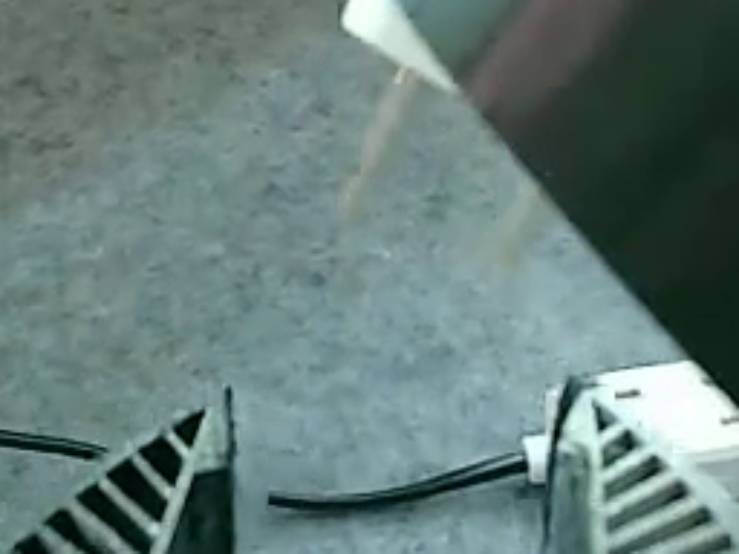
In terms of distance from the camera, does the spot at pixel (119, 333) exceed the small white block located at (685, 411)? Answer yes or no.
yes

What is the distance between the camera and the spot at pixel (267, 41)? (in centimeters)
44.8 cm

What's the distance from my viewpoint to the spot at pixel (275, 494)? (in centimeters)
31.1 cm

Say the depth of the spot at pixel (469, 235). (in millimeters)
378 mm

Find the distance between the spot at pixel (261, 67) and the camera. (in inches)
17.2 in

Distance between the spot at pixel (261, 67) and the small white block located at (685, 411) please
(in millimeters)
199 mm

